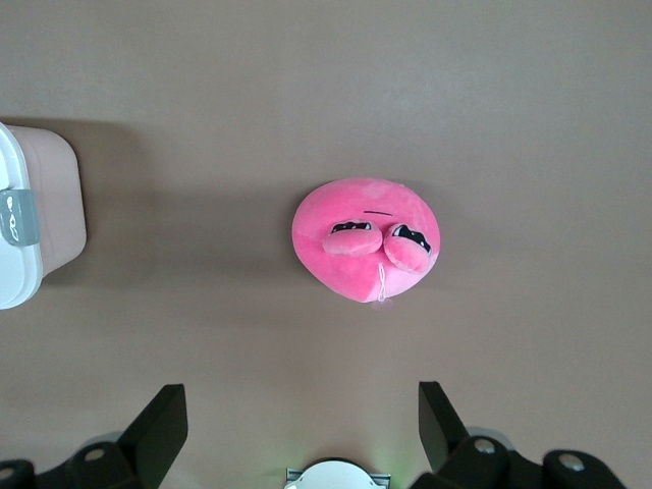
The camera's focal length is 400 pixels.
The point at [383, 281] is 13.8 cm above the table.
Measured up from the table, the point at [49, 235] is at 10.8 cm.
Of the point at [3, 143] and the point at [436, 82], the point at [436, 82] is lower.
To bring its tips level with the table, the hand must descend 42.6 cm.
